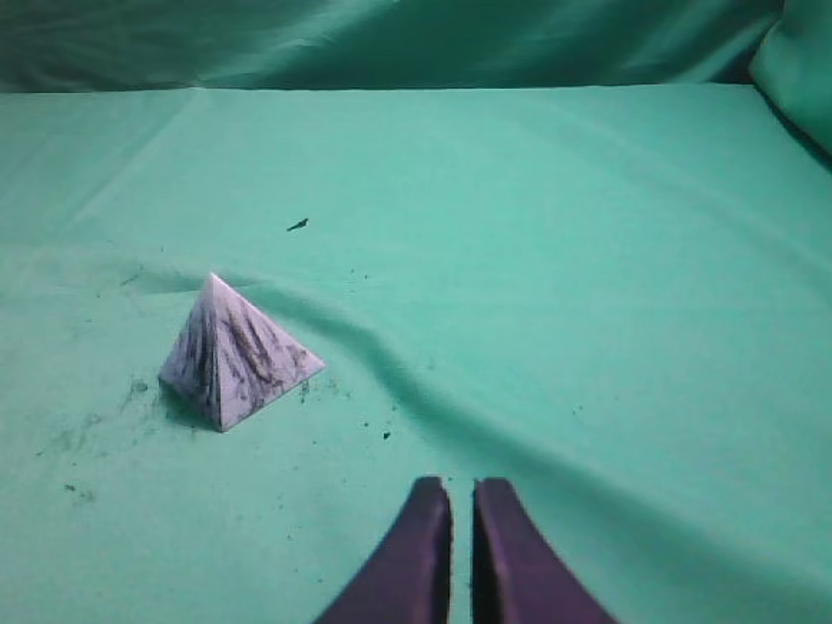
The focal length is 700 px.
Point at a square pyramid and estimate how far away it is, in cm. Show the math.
Position in the image: (235, 354)
Endpoints: (192, 410), (269, 318)
Apparent size = sqrt((269 - 192)^2 + (410 - 318)^2) = 120 px
Real size: about 5.6 cm
Distance = focal length * real size / apparent size = 700 * 5.6 / 120 = 32.7 cm
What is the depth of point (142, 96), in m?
0.69
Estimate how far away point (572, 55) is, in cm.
67.4
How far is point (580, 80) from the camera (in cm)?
68.9
